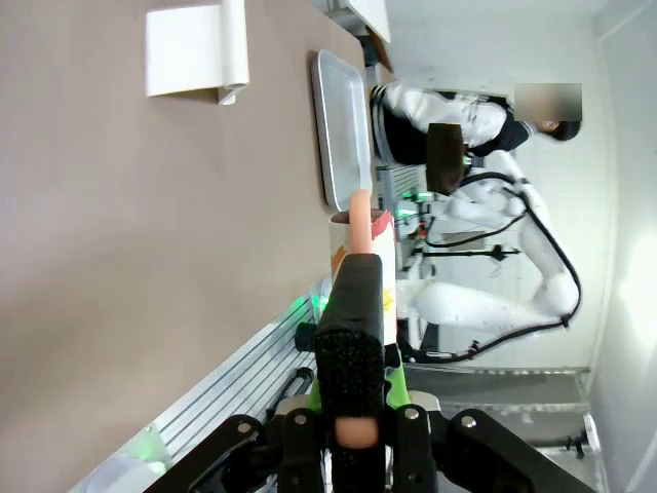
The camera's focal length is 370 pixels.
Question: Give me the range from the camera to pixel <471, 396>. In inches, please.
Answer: Approx. 164.4 in.

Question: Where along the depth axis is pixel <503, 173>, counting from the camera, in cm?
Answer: Approx. 100.6 cm.

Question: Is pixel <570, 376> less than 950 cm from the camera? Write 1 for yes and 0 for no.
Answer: 1

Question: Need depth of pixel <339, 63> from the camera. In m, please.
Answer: Approx. 0.817 m.

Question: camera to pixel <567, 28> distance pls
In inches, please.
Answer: Approx. 104.9 in.

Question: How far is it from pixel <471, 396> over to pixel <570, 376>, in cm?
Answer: Approx. 134.0 cm.

